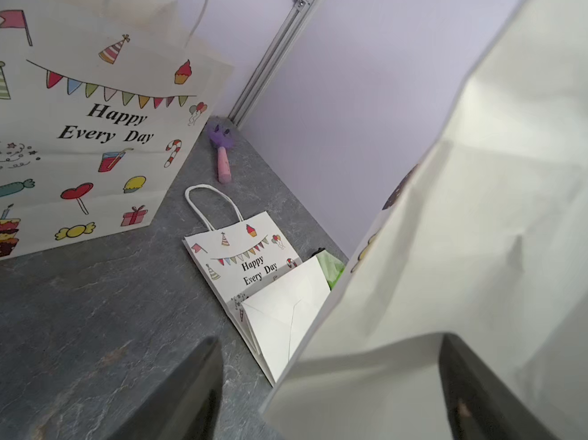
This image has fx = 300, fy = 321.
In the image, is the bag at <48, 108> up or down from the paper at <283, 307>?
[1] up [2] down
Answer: [1]
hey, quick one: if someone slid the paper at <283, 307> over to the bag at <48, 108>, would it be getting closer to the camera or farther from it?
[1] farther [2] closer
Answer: [2]
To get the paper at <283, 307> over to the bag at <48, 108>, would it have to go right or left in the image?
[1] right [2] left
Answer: [2]
